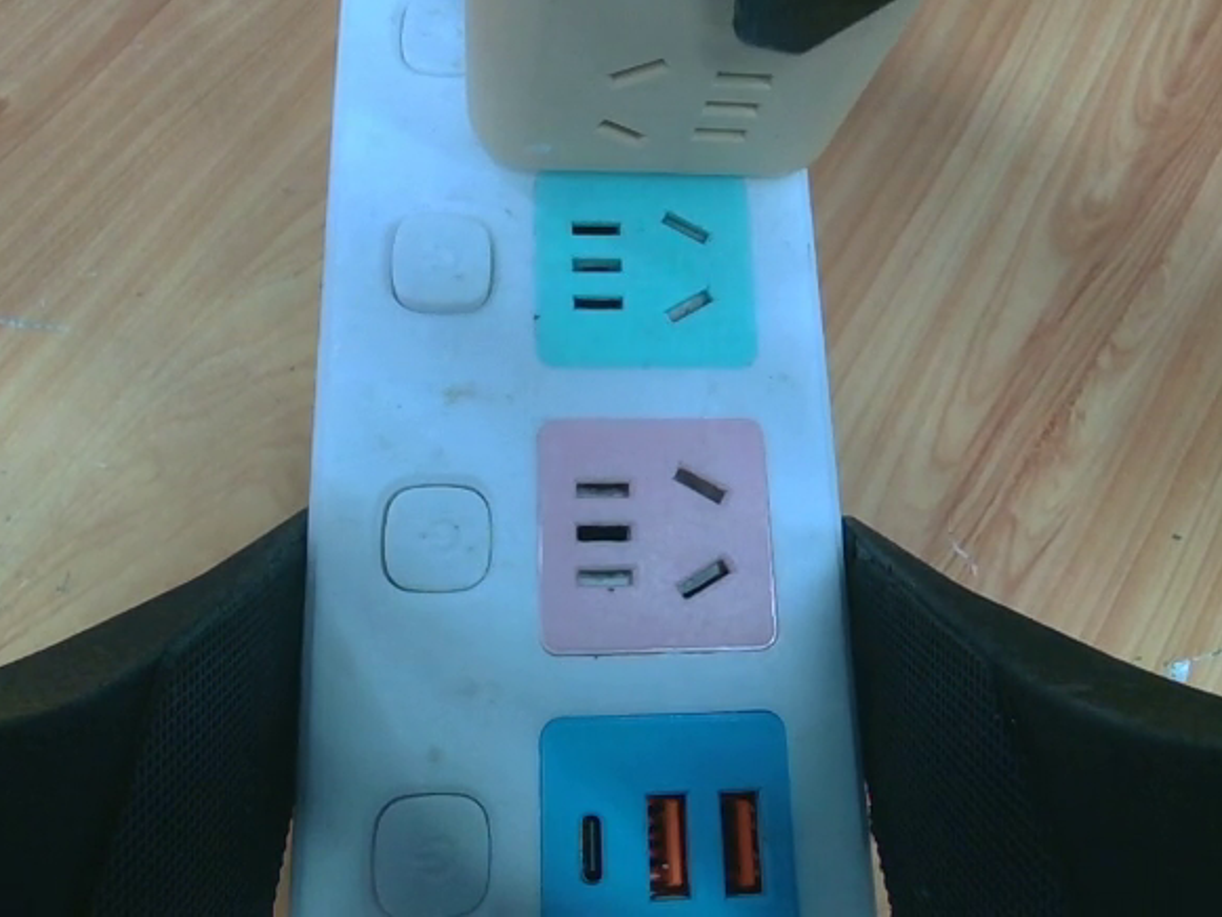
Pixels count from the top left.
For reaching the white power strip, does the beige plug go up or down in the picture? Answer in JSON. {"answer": "down"}
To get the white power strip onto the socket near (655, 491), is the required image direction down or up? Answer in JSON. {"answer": "up"}
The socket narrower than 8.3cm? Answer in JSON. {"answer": true}
